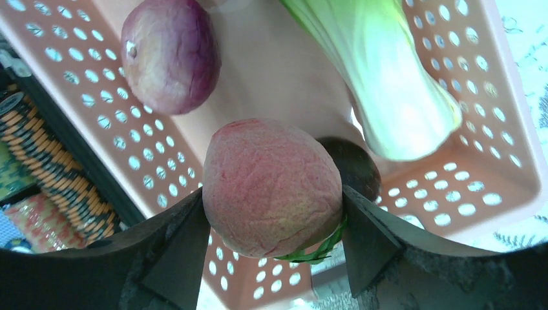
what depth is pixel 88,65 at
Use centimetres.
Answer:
17.8
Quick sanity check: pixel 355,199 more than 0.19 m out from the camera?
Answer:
Nope.
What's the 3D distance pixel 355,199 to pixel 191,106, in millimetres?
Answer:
120
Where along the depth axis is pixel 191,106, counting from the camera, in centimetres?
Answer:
18.2
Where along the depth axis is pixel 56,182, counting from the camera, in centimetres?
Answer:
21.7
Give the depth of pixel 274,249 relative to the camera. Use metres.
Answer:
0.117
